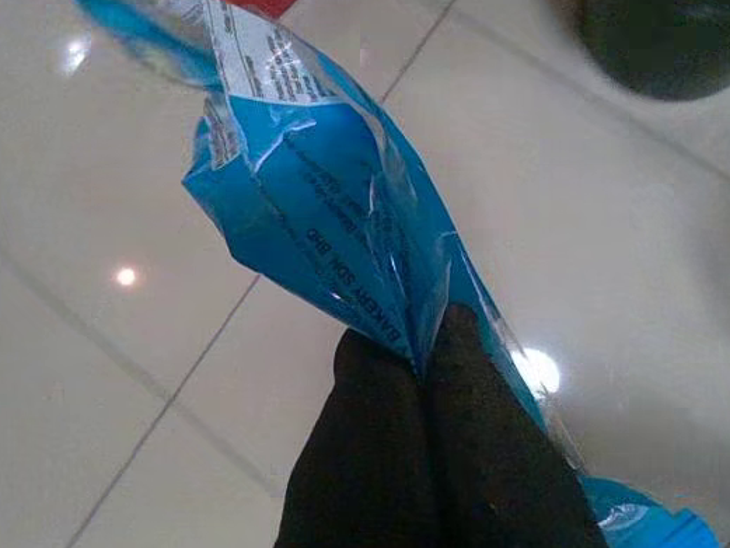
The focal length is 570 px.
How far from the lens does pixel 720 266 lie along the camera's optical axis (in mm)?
571

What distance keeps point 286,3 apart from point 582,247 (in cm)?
43.1

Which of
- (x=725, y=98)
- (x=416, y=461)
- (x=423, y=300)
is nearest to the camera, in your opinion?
(x=416, y=461)

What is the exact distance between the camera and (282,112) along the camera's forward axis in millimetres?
99

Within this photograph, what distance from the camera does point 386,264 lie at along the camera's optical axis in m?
0.084

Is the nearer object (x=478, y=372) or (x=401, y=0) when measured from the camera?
(x=478, y=372)

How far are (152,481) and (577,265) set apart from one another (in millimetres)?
536

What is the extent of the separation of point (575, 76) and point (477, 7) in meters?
0.133

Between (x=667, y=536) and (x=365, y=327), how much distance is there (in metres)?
0.061

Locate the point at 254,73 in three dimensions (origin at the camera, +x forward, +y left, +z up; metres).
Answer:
(0.105, 0.020, 0.036)

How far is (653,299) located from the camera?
1.896 ft

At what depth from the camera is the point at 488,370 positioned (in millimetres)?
71

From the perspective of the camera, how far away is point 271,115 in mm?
99

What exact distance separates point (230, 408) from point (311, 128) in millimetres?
600

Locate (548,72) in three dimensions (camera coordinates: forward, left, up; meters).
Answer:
(0.624, -0.196, 0.216)

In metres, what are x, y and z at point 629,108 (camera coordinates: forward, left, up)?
(0.604, -0.275, 0.172)

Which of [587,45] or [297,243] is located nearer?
[297,243]

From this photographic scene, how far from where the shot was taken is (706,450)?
55.4 centimetres

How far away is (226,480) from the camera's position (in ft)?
2.113

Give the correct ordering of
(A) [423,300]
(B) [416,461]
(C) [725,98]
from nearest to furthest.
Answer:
(B) [416,461], (A) [423,300], (C) [725,98]

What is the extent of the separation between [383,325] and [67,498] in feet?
2.470

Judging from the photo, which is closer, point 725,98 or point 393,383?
point 393,383

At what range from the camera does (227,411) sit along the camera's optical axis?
25.70 inches
